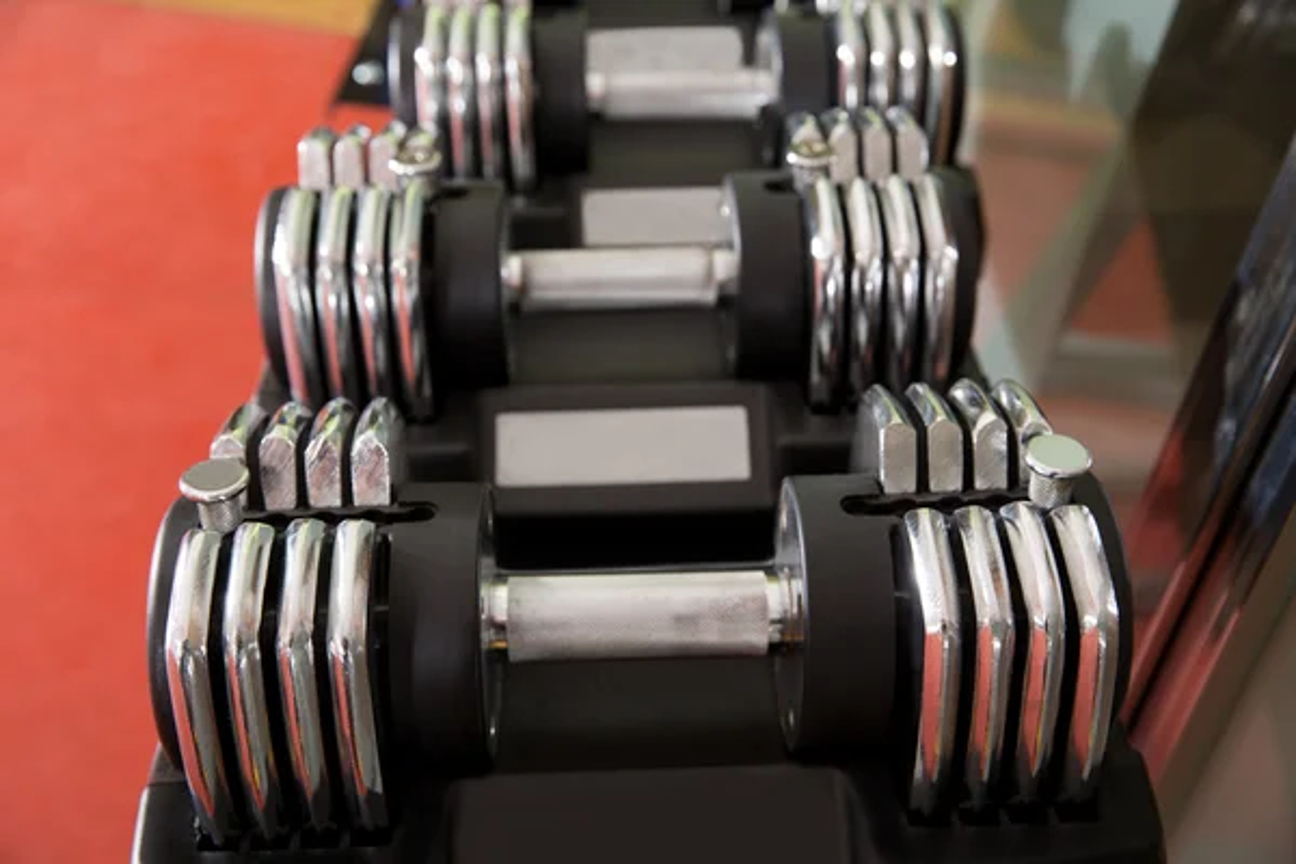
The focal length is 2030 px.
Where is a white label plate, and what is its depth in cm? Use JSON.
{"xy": [623, 448], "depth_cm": 102.9}
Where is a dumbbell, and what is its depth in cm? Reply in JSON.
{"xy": [452, 623], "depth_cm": 81.1}
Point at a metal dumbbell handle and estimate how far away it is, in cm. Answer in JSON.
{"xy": [640, 614], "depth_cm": 85.0}
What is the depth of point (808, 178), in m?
1.044
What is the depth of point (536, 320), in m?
1.115
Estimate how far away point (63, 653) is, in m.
1.357
